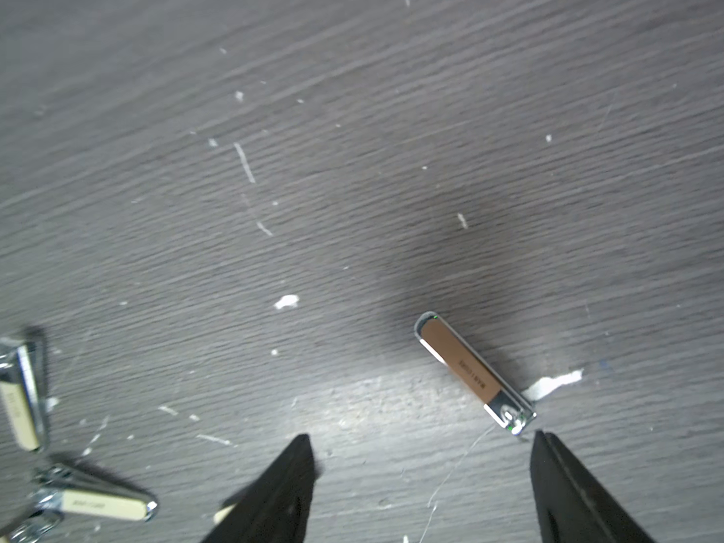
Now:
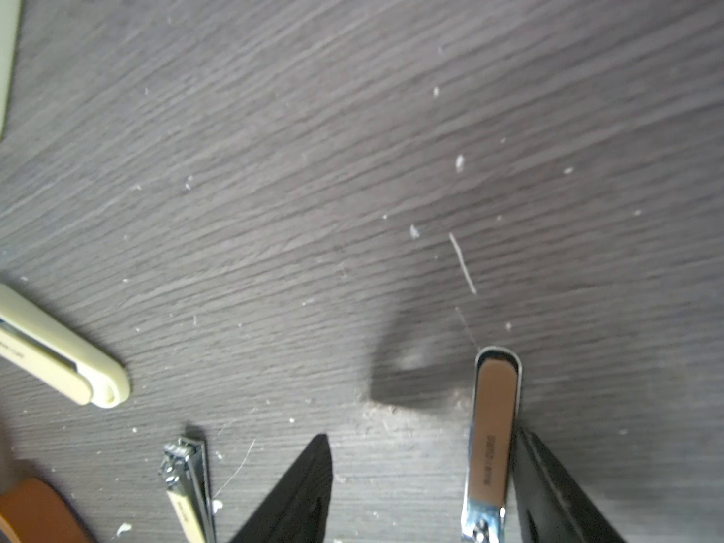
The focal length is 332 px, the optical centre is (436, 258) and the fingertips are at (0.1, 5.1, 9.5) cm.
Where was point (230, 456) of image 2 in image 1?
[67, 348]
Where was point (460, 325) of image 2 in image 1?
[245, 206]
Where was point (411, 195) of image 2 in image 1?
[210, 118]
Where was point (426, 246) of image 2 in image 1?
[221, 152]
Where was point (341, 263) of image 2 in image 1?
[162, 168]
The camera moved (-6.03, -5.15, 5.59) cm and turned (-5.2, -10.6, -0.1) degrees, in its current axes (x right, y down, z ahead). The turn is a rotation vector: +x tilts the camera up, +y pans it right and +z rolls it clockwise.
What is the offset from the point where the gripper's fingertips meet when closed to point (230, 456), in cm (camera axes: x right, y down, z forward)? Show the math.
In image 1: (67, 348)
Lens distortion: small
Without the rotation = (67, 348) rotated by (5.2, 10.6, 0.1) degrees = (187, 304)
Disparity in y = 304 − 456 = -152 px
Pixels from centre = 304 − 258 = 46 px
Depth = (focal length × move down − pixels from centre × move ahead) ÷ disparity = (332 × (-5.15) − 46 × 5.59) ÷ (-152) = (-1709.8 − 257.14) ÷ (-152) = -1966.94 ÷ (-152) = 12.9 cm
Right of the camera ≈ -8.0 cm
Down from the camera ≈ 7.1 cm
Offset = (right, down, depth) − fingertips = (-8.0, 7.1, 12.9) − (0.1, 5.1, 9.5) = (-8.1, 2.0, 3.4) cm
Between the fingers? no
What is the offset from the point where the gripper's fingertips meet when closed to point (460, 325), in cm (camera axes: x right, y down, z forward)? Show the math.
In image 1: (245, 206)
Lens distortion: small
Without the rotation = (245, 206) rotated by (5.2, 10.6, 0.1) degrees = (317, 180)
Disparity in y = 180 − 325 = -145 px
Pixels from centre = 180 − 258 = -78 px
Depth = (focal length × move down − pixels from centre × move ahead) ÷ disparity = (332 × (-5.15) − (-78) × 5.59) ÷ (-145) = (-1709.8 − (-436.02)) ÷ (-145) = -1273.78 ÷ (-145) = 8.8 cm
Right of the camera = (x − centre x) × depth ÷ focal length = (460 − 436) × 8.8 ÷ 332 = 0.6 cm
Down from the camera = (y − centre y) × depth ÷ focal length = (325 − 258) × 8.8 ÷ 332 = 1.8 cm
Offset = (right, down, depth) − fingertips = (0.6, 1.8, 8.8) − (0.1, 5.1, 9.5) = (0.5, -3.3, -0.7) cm
Between the fingers? no
